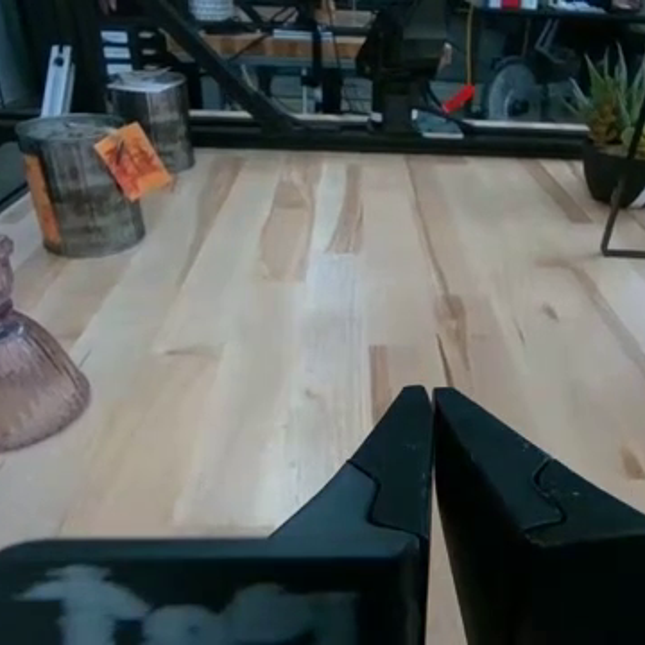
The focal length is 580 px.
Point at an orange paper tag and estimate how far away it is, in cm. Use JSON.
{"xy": [128, 153], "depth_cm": 42.5}
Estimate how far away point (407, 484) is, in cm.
6.8
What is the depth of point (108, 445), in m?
0.281
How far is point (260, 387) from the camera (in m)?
0.324
